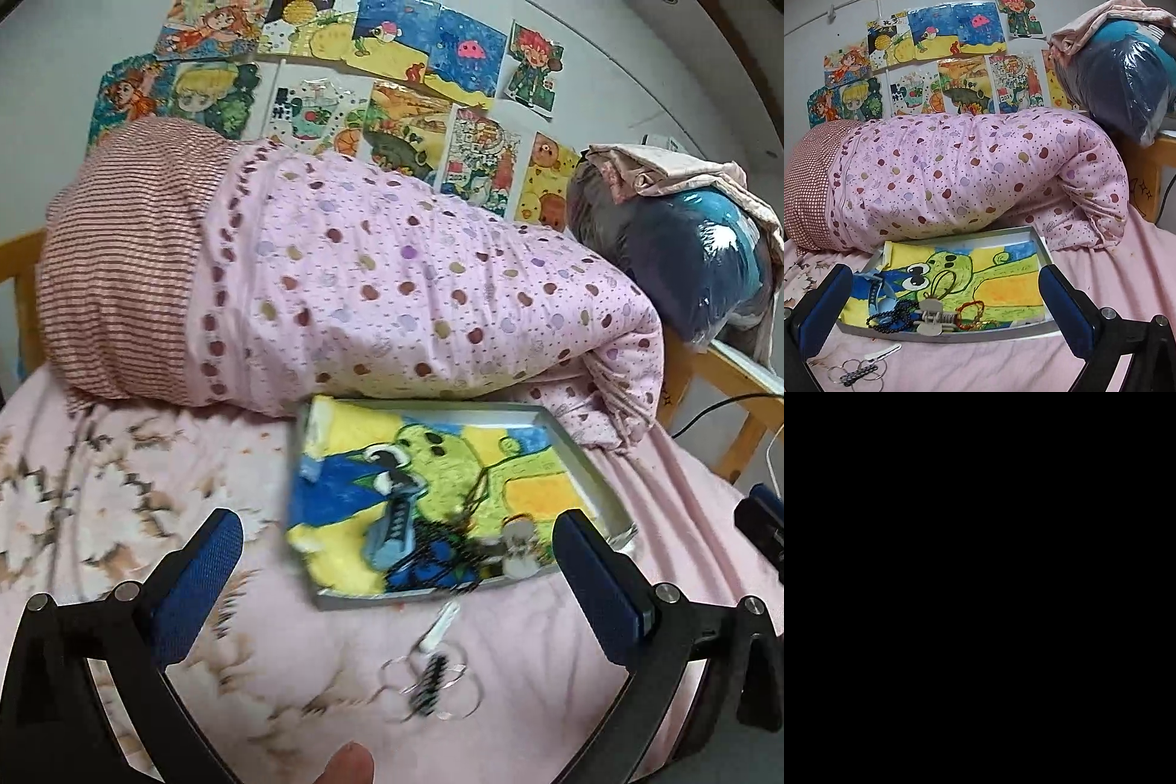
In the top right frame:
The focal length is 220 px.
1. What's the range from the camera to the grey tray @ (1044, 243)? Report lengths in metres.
Approximately 0.391 m
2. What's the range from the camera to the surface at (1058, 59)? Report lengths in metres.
Approximately 0.535 m
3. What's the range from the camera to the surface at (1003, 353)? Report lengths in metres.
Approximately 0.229 m
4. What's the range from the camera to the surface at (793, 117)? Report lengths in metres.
Approximately 0.948 m
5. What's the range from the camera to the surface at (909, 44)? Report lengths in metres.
Approximately 0.941 m
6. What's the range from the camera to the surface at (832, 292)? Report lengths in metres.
Approximately 0.074 m
